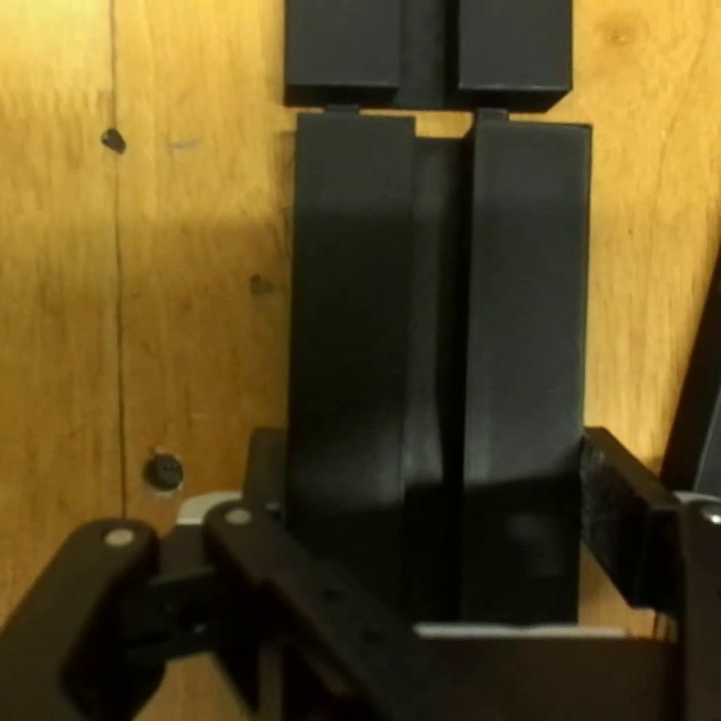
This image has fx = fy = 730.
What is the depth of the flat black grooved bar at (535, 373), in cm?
15.5
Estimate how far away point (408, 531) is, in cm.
16.0
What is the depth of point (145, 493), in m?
0.169
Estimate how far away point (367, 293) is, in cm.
15.5
